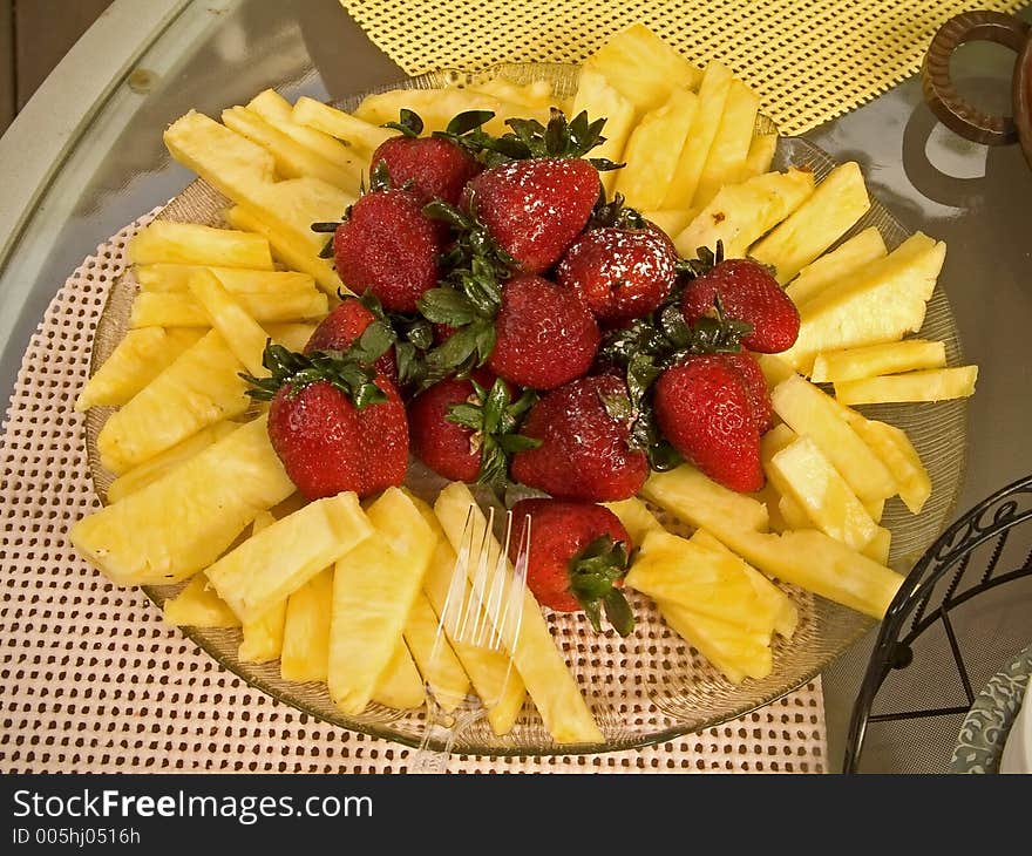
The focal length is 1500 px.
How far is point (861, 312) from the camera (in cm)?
59.1
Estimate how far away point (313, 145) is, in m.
0.63
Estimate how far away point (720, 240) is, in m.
0.58
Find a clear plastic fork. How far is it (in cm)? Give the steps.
Position in the image: (475, 626)
Opposite edges: (435, 772), (508, 511)
Size in the image = √((508 − 435)² + (772 − 511)²) = 271 px
True size ≈ 9.5 cm
Distance from the camera = focal length × true size ÷ size in the image = 1500 × 9.5 ÷ 271 = 52.6 cm
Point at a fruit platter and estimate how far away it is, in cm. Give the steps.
Position in the image: (528, 392)
Opposite edges: (85, 399), (971, 392)
Size in the image = √((971 − 85)² + (399 − 392)²) = 886 px
True size ≈ 32.7 cm
Distance from the camera = focal length × true size ÷ size in the image = 1500 × 32.7 ÷ 886 = 55.4 cm
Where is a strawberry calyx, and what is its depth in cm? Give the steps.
Position in the image: (326, 368)
Opposite edges: (245, 380), (393, 342)
Size in the image = √((393 − 245)² + (380 − 342)²) = 153 px
True size ≈ 5.4 cm
Distance from the camera = focal length × true size ÷ size in the image = 1500 × 5.4 ÷ 153 = 52.9 cm
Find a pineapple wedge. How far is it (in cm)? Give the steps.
Position in the image: (530, 639)
Opposite edges: (446, 487), (584, 742)
Size in the image = √((584 − 446)² + (742 − 487)²) = 290 px
True size ≈ 10.1 cm
Distance from the camera = focal length × true size ÷ size in the image = 1500 × 10.1 ÷ 290 = 52.2 cm
